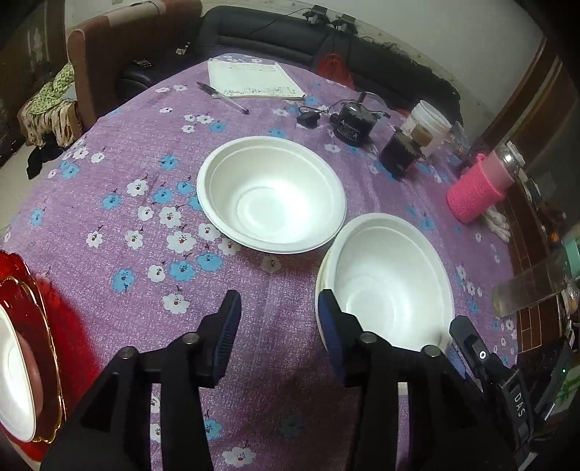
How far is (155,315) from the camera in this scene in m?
0.152

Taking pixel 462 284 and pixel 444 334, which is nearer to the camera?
pixel 444 334

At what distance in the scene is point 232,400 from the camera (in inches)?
5.33

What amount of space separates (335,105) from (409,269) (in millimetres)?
340

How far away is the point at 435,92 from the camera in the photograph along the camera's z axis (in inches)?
35.68

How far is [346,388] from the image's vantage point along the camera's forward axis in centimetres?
15.7

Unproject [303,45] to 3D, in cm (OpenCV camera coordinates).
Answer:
(13.7, -108.1, 90.8)

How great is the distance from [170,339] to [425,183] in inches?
17.20

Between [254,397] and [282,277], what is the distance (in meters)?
0.107

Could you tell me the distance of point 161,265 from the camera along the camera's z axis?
17.3 cm

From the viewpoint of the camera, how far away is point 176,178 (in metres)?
0.219

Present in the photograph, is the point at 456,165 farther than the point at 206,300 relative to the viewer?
Yes

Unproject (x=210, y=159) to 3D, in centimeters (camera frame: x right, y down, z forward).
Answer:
(-6.0, -6.9, 18.3)

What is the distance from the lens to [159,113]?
0.263 meters

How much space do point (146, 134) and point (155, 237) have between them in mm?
161

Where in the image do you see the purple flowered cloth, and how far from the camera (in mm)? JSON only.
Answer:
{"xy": [127, 203], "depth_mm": 190}

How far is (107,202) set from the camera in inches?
7.18

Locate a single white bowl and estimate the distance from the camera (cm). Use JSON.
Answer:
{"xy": [272, 196], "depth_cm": 23.2}

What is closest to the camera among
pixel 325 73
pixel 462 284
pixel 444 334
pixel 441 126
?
pixel 444 334

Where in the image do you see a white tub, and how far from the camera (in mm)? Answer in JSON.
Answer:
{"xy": [430, 125], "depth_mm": 298}

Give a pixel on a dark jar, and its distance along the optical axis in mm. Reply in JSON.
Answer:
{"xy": [399, 154], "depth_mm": 290}

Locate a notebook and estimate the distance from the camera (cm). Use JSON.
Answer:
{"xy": [254, 78], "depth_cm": 36.9}

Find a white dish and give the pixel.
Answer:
(15, 370)
